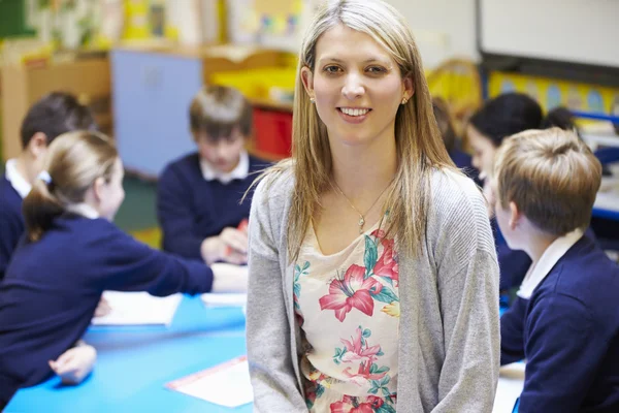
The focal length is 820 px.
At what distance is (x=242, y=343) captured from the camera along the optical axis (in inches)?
83.5

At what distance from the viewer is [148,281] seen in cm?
215

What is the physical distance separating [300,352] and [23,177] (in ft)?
4.86

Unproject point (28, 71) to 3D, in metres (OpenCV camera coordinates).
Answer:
(-2.02, -0.97, 5.90)

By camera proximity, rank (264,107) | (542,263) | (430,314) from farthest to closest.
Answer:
(264,107) → (542,263) → (430,314)

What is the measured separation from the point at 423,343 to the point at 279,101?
3524mm

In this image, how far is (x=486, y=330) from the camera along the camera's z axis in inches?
53.3

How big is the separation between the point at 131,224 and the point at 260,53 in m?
1.40

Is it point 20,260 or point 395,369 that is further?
point 20,260

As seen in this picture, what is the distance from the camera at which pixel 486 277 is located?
135 cm

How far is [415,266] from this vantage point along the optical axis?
4.53 feet

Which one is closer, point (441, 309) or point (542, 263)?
point (441, 309)

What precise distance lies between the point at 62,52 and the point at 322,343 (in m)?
5.43

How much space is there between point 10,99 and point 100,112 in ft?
2.23

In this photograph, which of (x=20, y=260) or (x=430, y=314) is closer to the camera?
(x=430, y=314)

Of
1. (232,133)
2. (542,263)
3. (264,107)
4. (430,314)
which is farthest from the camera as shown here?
(264,107)

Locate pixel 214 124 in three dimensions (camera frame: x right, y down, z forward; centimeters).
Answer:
(-33, -29, 285)

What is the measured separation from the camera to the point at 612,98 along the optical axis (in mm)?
3617

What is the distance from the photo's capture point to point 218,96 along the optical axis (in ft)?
9.67

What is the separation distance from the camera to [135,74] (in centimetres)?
591

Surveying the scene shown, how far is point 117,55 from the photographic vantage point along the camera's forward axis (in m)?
6.04

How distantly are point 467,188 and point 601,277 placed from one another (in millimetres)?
519

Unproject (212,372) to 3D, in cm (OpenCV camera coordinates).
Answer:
(-23, 39, 195)
